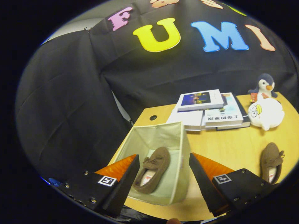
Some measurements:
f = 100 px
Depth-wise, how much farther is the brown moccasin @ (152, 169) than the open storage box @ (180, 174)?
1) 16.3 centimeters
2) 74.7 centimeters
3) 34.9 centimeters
1
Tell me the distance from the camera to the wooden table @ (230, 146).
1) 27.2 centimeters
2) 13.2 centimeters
1
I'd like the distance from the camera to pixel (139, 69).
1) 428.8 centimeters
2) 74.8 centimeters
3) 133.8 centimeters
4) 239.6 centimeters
2
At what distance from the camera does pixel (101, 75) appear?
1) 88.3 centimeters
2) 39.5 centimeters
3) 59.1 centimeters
1
